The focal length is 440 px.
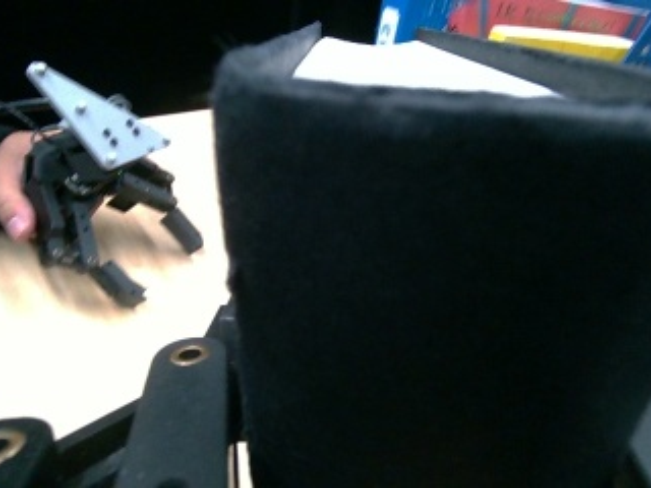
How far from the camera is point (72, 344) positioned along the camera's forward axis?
31.1cm

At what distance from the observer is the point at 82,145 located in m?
0.312

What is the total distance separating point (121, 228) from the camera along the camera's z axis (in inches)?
16.10

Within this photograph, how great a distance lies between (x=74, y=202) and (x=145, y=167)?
2.58 inches

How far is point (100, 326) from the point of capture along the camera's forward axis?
32.6 cm

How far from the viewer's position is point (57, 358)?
0.300 m

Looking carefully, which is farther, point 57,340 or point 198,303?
point 198,303

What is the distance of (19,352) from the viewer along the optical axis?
299 mm

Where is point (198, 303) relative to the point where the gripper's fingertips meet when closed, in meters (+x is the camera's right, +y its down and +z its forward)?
(-0.113, 0.041, 0.244)

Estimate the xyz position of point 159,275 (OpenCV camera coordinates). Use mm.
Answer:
(-138, 26, 374)

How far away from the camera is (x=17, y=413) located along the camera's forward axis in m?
0.269

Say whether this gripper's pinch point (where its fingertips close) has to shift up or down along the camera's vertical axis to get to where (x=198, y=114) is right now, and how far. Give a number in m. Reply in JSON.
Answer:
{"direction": "up", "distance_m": 0.183}

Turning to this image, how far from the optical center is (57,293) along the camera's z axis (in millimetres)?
342

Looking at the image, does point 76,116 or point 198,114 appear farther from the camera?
point 198,114

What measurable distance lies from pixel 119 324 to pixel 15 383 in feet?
0.229

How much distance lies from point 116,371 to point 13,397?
2.28 inches

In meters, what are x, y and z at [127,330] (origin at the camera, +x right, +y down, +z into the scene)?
(-0.144, 0.063, 0.326)

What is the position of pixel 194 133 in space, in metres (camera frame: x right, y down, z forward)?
(-0.166, -0.141, 0.567)

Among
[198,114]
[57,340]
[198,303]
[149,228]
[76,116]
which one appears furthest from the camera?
[198,114]

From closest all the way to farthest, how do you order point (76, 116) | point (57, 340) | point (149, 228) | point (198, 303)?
point (76, 116)
point (57, 340)
point (198, 303)
point (149, 228)

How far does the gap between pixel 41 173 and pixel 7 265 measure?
99mm

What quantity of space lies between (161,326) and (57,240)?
0.316 ft

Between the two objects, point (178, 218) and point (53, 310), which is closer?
point (53, 310)

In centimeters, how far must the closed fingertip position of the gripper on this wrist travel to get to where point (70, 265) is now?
33.6

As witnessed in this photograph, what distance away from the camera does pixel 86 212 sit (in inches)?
13.05

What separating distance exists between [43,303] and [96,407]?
10.3 cm
